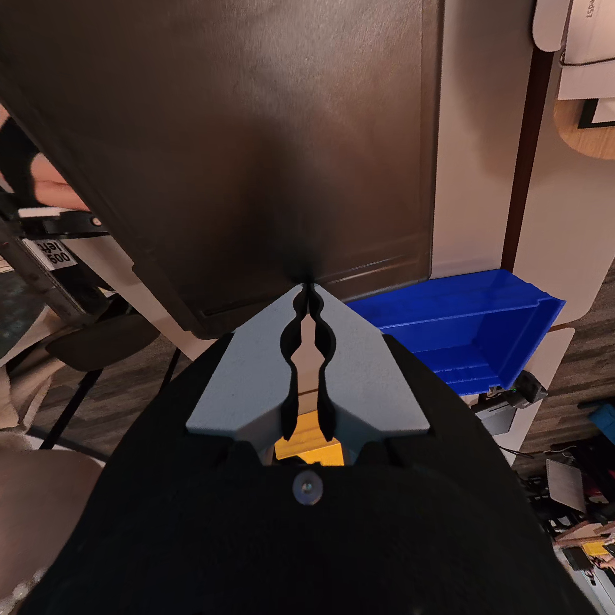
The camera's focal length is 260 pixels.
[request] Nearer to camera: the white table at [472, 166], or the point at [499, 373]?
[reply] The white table at [472, 166].
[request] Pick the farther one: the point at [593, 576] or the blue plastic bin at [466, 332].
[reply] The point at [593, 576].
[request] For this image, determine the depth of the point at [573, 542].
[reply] Approx. 3175 millimeters.
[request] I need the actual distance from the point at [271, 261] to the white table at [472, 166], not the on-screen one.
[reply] Approx. 319 millimeters.
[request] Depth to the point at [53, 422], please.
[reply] Approx. 1859 millimeters.
